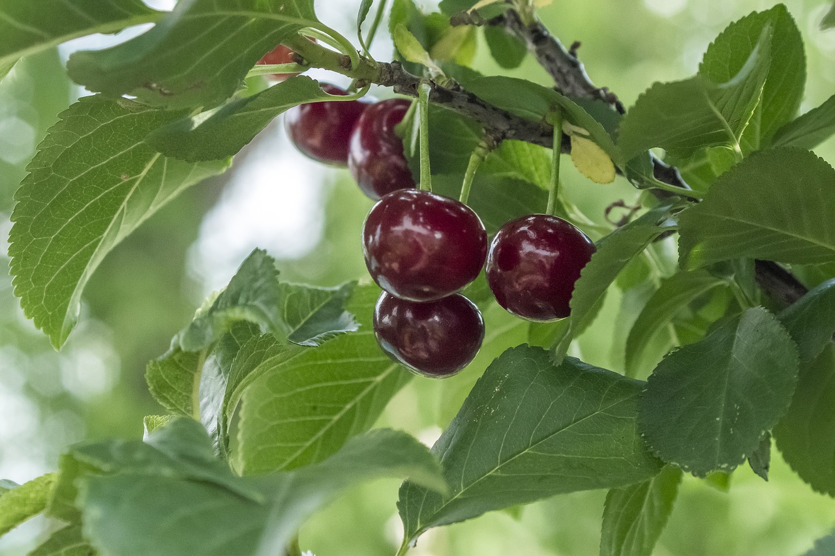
I'm curious how long the cluster of cherries at 435,242 is. [meters] Approx. 0.067 m
Give an estimate of the overall length of the cherry stem at 424,135. [meters] Approx. 0.019 m
Give your best guess for how wide the dark red cherry at 423,244 is. [meters] Approx. 0.022 m
Checking: how far is the cherry stem at 424,135 from the out-of-focus leaf at 87,202, in meters? Approx. 0.069 m
i need the depth for the out-of-focus leaf at 87,202
[meters] Approx. 0.230 m
Is the green leaf at 533,440's width under 0.01 m? Return a boolean. False
